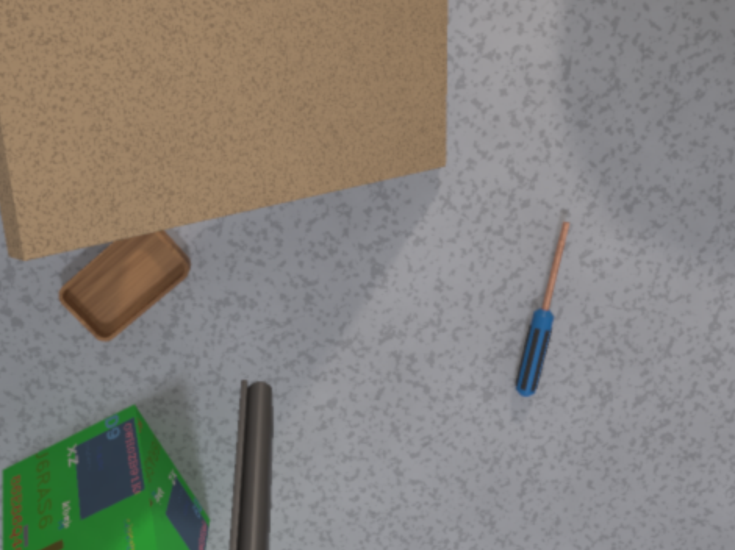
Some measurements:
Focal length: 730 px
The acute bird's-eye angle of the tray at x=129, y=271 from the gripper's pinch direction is 39 deg.
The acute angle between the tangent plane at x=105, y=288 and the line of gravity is 90 deg.
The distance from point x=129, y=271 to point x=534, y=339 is 22 cm.
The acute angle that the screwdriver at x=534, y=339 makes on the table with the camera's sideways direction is 81 deg.
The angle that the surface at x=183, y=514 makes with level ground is 90 deg.
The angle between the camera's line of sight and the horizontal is 73 deg.
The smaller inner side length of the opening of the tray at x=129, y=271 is 3 cm.
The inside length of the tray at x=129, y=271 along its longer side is 6 cm.
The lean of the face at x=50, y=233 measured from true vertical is 45 deg.
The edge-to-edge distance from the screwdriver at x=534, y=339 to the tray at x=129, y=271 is 19 cm.
